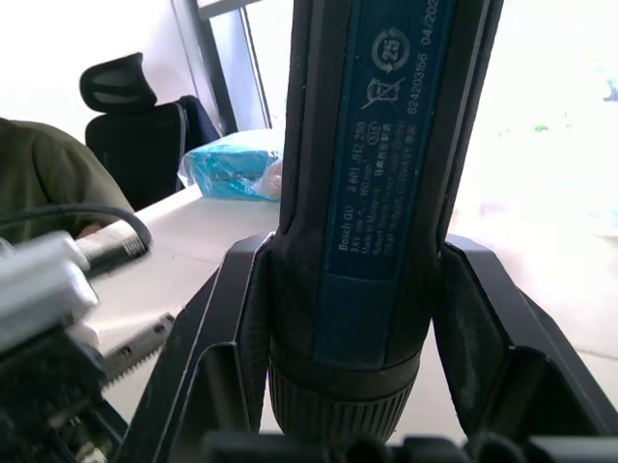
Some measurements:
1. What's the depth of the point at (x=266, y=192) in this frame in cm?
51.1
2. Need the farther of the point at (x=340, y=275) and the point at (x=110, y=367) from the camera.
point at (x=110, y=367)
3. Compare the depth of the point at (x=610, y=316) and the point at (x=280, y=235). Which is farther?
point at (x=610, y=316)
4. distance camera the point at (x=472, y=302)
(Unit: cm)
6.5
